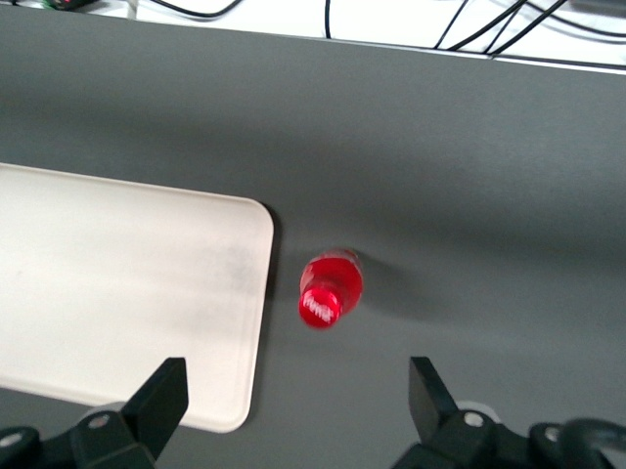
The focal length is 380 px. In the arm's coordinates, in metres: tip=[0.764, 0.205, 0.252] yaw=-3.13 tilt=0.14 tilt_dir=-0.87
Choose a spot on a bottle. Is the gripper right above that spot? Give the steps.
Bottle: pixel (331, 280)
Where the gripper would land: (313, 317)
Gap right in the picture ≈ 0.010 m
Gap up in the picture ≈ 0.020 m
Picture right, in the arm's axes = (cos(yaw), sin(yaw)) = (cos(-3.13), sin(-3.13)) = (-1.000, -0.012)
Picture up, in the arm's axes = (-sin(yaw), cos(yaw)) = (0.012, -1.000)
Move = gap right × picture right + gap up × picture up = 0.010 × (-1.000, -0.012) + 0.020 × (0.012, -1.000) = (-0.010, -0.020) m
Goal = tip + move = (0.764, 0.205) + (-0.010, -0.020) = (0.754, 0.185) m
Length of the move = √((-0.010)² + (-0.020)²) = 0.022 m
Lined up (within 0.02 m)? 0.022 ≥ 0.02, so no
